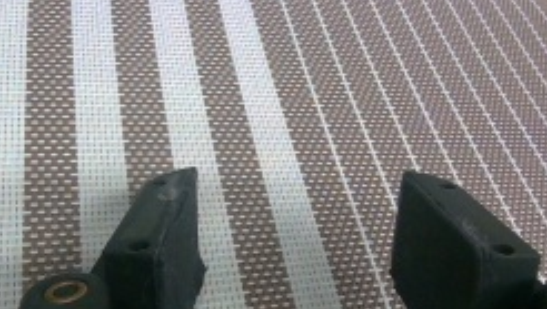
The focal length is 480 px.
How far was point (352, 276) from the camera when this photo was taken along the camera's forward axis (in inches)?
4.57

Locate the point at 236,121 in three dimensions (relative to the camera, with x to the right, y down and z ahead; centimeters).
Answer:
(-1.0, -0.9, 13.4)

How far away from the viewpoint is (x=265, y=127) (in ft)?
0.447

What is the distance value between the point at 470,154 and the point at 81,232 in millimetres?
118

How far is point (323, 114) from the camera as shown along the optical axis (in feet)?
0.479

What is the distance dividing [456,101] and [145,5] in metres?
0.107

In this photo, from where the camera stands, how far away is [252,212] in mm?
118

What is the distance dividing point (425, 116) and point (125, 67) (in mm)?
94

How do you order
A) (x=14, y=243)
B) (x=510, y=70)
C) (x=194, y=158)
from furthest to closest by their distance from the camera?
(x=510, y=70), (x=194, y=158), (x=14, y=243)

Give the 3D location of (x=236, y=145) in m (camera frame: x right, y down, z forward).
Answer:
(-0.010, -0.002, 0.129)

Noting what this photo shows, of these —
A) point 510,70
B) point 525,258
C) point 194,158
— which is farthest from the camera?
point 510,70

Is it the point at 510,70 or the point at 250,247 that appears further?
the point at 510,70

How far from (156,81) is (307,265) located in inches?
2.56

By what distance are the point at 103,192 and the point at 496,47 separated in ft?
0.533

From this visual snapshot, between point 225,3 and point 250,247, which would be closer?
point 250,247

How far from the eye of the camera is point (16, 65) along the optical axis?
12.3cm

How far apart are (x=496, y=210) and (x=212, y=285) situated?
90mm

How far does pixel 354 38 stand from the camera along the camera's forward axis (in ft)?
0.566

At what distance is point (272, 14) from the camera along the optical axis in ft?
0.548

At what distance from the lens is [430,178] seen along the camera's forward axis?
0.094 meters

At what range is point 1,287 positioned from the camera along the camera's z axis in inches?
3.57

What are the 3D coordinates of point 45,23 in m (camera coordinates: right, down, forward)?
(-0.064, -0.036, 0.135)

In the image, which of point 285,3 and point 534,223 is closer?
point 534,223
